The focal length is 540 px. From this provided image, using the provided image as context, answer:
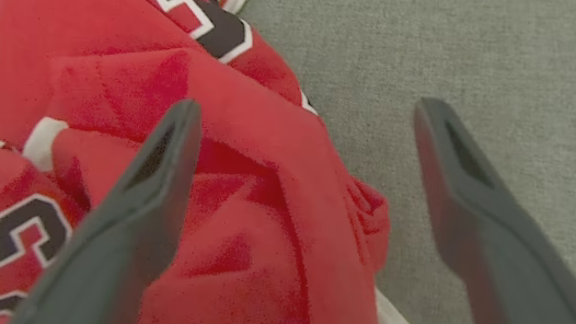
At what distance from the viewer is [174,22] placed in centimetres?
18.4

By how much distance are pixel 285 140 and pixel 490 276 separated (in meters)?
0.07

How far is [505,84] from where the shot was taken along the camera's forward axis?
20.1cm

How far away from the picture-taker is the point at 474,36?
8.26 inches

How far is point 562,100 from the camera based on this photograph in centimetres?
19.5

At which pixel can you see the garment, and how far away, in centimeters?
(59,120), 18.2 centimeters

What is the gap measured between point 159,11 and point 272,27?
0.06 meters

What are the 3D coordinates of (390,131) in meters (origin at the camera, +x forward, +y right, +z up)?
(0.202, 0.039, 0.012)

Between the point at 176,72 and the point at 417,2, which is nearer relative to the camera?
the point at 176,72

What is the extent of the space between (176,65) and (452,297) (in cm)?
11.7

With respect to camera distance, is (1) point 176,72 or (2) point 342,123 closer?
(1) point 176,72

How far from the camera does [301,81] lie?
216 mm

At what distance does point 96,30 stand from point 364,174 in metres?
0.11

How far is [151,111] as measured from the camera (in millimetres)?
171

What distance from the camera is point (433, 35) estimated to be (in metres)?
0.21

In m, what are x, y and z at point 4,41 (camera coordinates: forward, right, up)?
(0.194, -0.104, 0.045)

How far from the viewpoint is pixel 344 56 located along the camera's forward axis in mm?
216
